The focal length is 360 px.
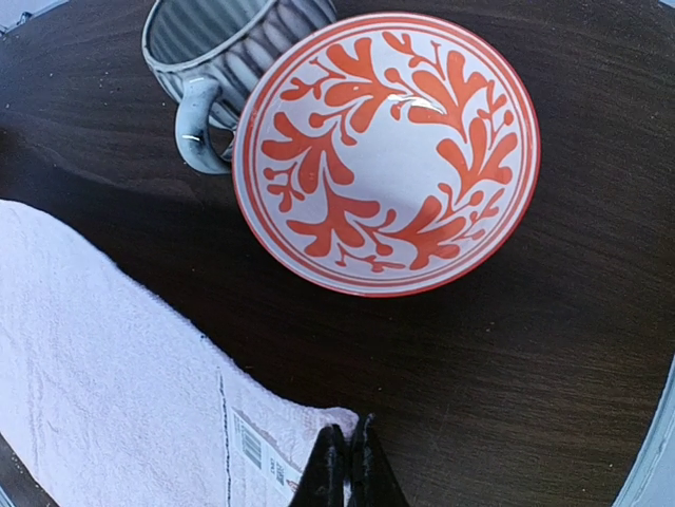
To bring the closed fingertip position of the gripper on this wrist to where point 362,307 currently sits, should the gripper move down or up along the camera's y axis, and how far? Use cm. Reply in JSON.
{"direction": "up", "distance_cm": 2.7}

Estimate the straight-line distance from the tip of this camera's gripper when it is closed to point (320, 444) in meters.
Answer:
0.016

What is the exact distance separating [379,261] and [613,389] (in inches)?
5.50

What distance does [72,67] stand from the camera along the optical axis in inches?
11.03

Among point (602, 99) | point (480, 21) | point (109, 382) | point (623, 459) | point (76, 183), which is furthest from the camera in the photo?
point (76, 183)

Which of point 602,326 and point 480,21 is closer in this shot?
point 602,326

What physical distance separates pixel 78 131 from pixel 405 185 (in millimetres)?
299

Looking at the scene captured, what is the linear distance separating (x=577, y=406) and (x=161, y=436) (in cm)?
23.8

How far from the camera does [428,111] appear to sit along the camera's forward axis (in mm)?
155

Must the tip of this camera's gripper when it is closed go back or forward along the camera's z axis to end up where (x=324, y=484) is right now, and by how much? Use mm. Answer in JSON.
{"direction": "back", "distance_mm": 28}

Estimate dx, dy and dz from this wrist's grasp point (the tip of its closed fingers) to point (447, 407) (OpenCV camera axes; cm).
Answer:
(4.9, 2.1, 6.6)

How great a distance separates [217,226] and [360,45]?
0.413ft

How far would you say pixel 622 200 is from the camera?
5.74 inches

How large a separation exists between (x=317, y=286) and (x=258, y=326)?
40 mm

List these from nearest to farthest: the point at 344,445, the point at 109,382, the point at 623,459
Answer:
the point at 344,445, the point at 623,459, the point at 109,382

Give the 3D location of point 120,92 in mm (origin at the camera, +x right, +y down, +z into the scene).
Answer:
(-190, -136, 244)

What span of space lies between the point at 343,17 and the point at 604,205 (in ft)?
0.629

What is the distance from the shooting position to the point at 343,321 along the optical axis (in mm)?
175

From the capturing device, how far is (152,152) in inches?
8.75

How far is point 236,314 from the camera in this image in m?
0.190

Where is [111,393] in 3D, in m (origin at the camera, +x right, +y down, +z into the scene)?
(-0.158, 0.097, 0.196)

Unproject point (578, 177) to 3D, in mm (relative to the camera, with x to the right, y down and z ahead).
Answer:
(121, -38, 153)

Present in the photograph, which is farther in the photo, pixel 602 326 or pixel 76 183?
pixel 76 183

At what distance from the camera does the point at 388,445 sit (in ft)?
0.532

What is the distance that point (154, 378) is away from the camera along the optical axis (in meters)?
0.194

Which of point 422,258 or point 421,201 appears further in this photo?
point 421,201

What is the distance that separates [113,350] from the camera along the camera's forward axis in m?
0.203
